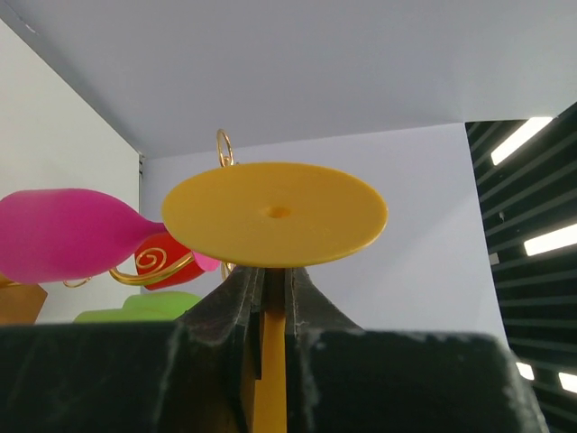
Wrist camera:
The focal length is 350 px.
<question>Calculate the distance from the spot at (498, 196) to the spot at (492, 162). (Unit: metres) Number only.</question>
<answer>0.28</answer>
<question>Calculate the distance from the spot at (547, 192) to the spot at (481, 146). (Unit: metres) Number only.</question>
<answer>0.78</answer>
<question>Calculate the distance from the spot at (314, 228) to the spot at (375, 16). (Unit: metres) Number only.</question>
<answer>0.66</answer>
